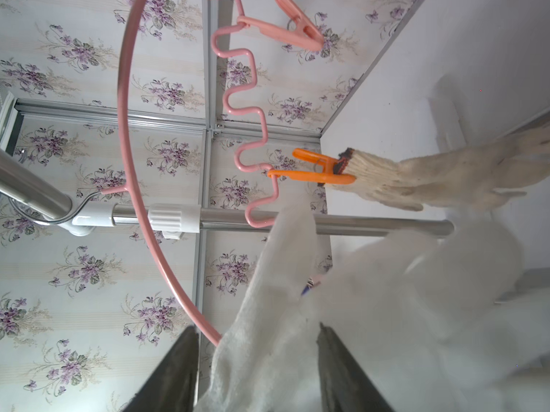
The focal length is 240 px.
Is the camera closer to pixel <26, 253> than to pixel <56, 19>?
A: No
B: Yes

A

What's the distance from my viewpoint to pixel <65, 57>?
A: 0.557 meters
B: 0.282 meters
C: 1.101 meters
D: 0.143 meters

A

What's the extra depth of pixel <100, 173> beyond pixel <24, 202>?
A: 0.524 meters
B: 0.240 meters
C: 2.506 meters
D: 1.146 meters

A

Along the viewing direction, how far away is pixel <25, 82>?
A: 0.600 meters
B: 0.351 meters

A

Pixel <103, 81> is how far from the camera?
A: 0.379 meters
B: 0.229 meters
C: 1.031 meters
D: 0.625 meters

D

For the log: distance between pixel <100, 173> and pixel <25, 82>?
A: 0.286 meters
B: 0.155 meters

A

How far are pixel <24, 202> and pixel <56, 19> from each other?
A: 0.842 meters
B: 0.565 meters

B

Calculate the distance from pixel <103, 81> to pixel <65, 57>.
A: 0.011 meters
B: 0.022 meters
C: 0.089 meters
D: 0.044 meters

C

